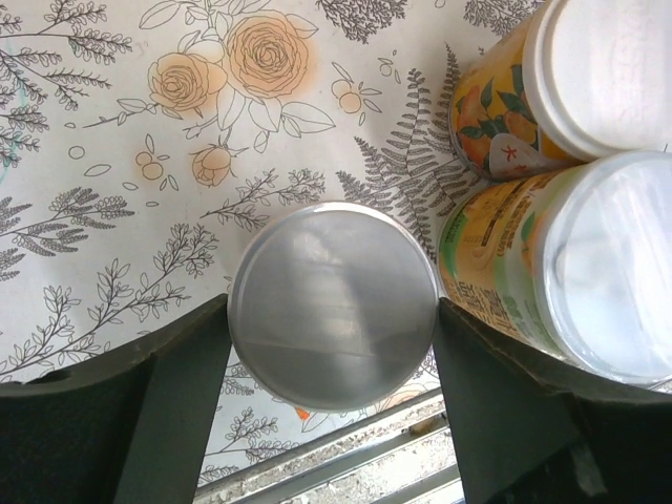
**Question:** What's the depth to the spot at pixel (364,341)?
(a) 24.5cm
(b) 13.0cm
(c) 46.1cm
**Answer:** (b)

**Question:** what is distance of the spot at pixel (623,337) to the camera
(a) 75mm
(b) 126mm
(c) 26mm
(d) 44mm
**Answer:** (b)

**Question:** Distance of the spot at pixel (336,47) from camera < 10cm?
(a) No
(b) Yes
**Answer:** (a)

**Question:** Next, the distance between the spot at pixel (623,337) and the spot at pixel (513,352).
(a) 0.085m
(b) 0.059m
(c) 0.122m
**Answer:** (b)

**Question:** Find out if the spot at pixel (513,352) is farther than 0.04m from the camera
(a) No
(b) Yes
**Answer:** (b)

